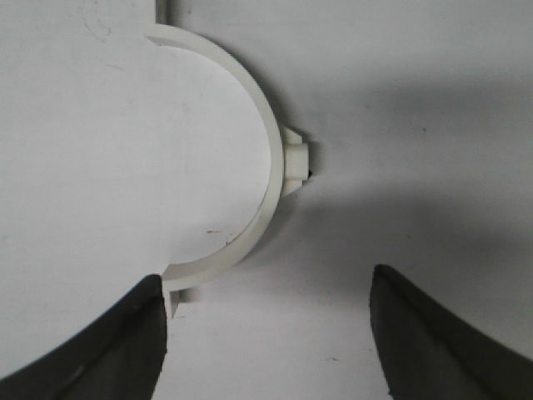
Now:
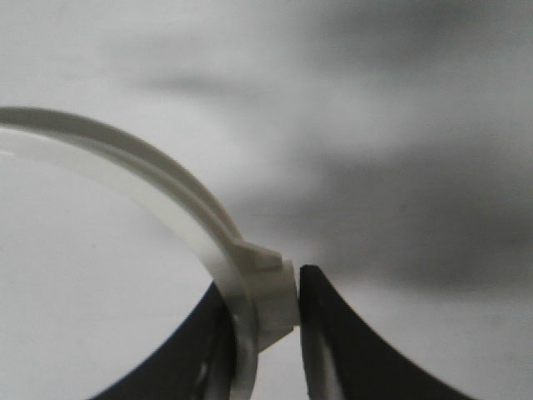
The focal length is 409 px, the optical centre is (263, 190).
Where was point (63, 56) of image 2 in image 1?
out of view
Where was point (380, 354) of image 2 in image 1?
on the gripper
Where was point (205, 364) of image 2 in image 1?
on the gripper
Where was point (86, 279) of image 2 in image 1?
out of view
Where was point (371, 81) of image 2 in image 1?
out of view
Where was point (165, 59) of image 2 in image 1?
out of view
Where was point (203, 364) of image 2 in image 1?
on the gripper
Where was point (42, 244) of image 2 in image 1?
out of view
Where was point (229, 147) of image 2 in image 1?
out of view
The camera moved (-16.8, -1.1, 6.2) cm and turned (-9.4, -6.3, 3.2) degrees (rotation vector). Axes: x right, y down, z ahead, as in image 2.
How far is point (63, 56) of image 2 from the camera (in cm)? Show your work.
Same point in image 1: out of view, so can't triangulate
Depth by eye ≈ 17.1 cm
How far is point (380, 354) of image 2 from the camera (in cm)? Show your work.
Same point in image 1: it moves with the camera, so can't triangulate
Depth by eye ≈ 7.2 cm
